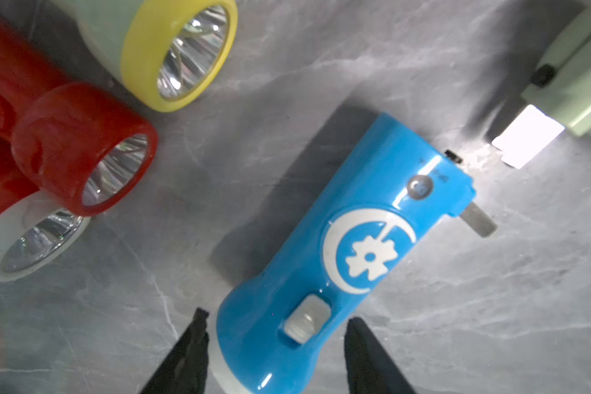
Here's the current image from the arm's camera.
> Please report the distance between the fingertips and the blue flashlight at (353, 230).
about 39 mm
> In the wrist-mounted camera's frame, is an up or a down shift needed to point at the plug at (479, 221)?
up
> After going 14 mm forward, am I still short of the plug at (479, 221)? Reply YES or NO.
YES
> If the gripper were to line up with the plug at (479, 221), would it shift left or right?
right
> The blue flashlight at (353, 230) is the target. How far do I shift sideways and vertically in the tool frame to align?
right: 23 mm, up: 27 mm
